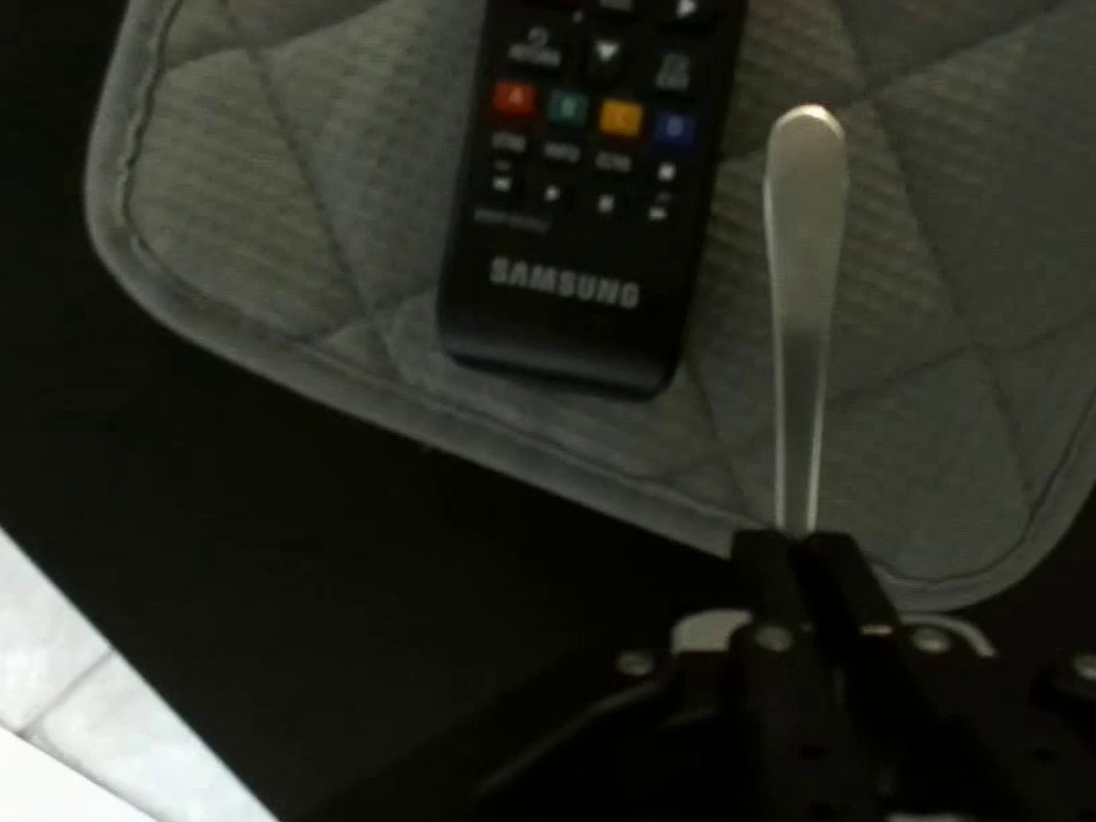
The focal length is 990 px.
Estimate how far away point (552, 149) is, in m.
0.167
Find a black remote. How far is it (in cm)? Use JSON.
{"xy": [606, 72], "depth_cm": 16.5}
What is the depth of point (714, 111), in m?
0.166
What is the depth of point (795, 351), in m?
0.178
